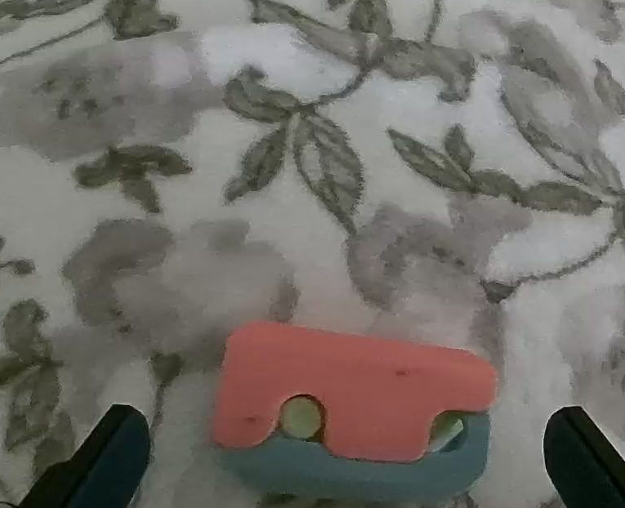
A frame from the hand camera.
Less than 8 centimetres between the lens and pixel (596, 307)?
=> No
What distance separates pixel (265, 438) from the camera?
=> About 10.9 centimetres
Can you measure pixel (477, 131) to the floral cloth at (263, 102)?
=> About 7.3 centimetres
